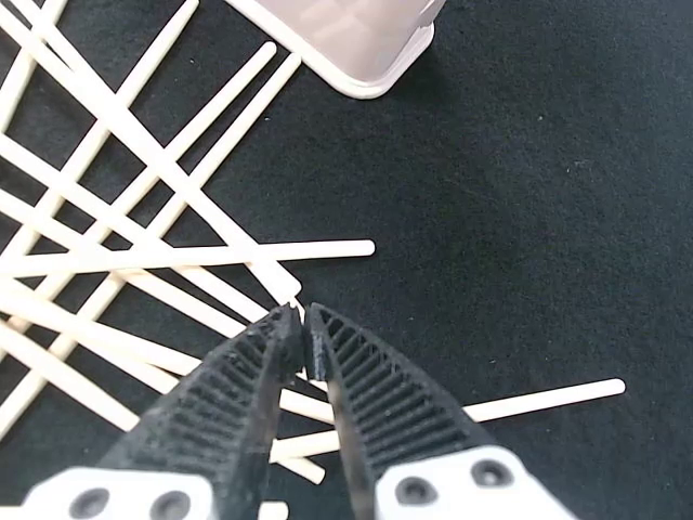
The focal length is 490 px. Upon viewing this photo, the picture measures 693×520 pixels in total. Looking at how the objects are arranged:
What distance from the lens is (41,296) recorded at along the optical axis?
0.151 metres

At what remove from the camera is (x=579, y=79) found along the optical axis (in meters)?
0.254

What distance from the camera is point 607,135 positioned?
0.246 meters

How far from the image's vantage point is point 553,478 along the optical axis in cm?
17.9

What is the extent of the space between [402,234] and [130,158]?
0.343 feet

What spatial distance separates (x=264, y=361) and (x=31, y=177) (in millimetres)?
111

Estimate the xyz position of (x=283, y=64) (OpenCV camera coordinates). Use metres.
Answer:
(-0.024, -0.078, 0.205)

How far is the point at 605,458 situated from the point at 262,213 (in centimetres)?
15.9

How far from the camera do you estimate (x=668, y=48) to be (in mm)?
284

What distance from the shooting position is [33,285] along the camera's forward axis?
15.4 centimetres

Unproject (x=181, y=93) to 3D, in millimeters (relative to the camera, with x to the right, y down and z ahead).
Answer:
(-61, -61, 190)

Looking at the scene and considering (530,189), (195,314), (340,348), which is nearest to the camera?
(340,348)

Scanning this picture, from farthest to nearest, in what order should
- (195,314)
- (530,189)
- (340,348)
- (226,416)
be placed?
(530,189) > (195,314) > (340,348) > (226,416)

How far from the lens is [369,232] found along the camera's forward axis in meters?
0.192

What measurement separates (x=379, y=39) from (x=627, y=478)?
0.631 feet

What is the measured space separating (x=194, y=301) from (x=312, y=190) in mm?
62

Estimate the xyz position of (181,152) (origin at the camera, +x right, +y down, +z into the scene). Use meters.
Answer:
(-0.058, -0.037, 0.180)

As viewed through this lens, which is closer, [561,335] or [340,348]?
[340,348]

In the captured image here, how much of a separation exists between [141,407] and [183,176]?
0.252ft

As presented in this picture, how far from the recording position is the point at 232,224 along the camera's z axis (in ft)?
0.567

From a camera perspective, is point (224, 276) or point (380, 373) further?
point (224, 276)

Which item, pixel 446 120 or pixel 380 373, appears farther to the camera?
pixel 446 120

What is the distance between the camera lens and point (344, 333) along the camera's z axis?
4.94 inches
